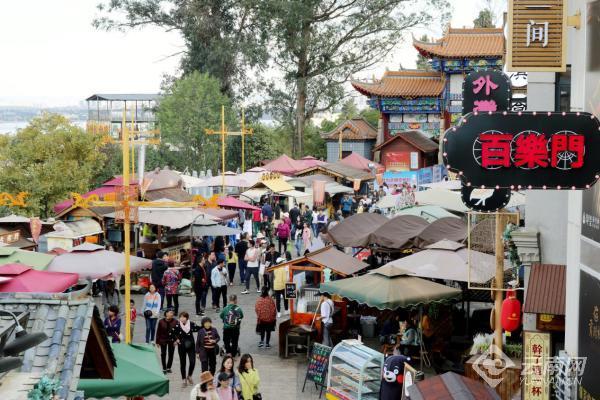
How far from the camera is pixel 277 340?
19219 mm

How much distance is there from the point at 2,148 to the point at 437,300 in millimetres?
23764

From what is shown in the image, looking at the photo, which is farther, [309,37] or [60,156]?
[309,37]

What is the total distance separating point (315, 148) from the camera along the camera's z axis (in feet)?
219

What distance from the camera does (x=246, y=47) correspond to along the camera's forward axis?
58438 mm

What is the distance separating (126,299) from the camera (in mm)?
16109

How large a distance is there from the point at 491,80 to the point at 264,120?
5487 cm

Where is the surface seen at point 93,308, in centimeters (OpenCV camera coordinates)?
(-167, 88, 834)

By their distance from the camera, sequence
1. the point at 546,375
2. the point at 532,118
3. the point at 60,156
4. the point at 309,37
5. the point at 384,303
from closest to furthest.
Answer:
the point at 532,118 < the point at 546,375 < the point at 384,303 < the point at 60,156 < the point at 309,37

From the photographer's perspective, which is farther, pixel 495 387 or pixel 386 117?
pixel 386 117

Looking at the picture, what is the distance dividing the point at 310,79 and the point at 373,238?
4095cm

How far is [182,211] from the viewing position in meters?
24.9

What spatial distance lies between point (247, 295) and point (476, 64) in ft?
95.4

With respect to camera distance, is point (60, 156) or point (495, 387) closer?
point (495, 387)

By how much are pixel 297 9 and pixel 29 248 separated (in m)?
38.2

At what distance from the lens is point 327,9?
61.1 m

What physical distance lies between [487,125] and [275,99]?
53993 mm

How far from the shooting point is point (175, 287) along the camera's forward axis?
20578 mm

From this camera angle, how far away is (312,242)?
26.0 m

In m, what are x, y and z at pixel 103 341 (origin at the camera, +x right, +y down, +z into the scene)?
(-1.73, 1.24, 9.05)

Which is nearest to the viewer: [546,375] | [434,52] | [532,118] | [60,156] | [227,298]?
[532,118]

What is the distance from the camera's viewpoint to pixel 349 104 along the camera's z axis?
67750 mm

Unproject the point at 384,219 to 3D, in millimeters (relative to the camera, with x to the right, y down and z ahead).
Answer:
(1840, 425, 22438)
